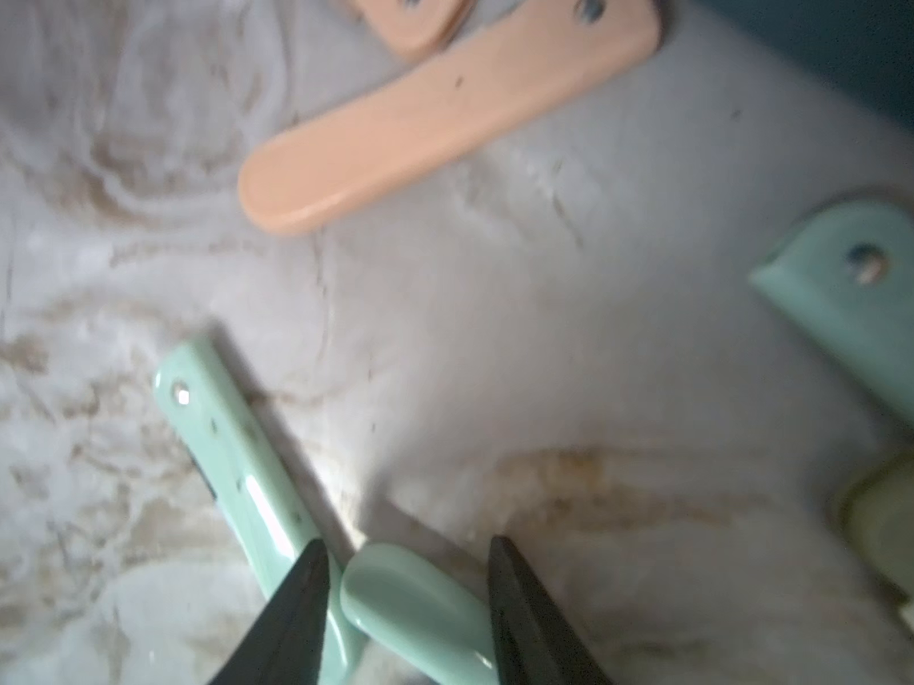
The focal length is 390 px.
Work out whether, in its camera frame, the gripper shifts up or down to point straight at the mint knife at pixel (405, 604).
Down.
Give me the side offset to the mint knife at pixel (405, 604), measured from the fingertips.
Left by 0.002 m.
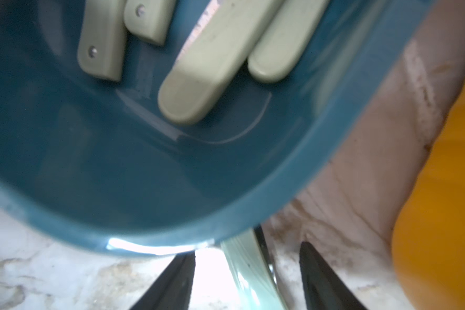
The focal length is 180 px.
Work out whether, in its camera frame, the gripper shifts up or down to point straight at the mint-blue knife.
Down.
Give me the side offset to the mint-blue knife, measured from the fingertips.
Left by 0.002 m.
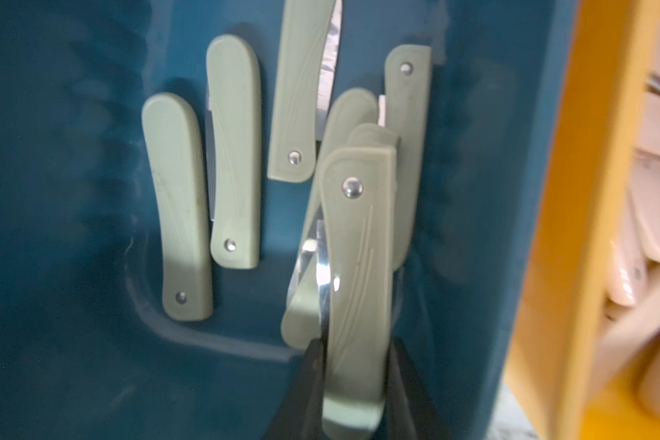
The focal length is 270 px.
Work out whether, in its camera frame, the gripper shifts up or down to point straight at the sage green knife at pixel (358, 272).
Up.
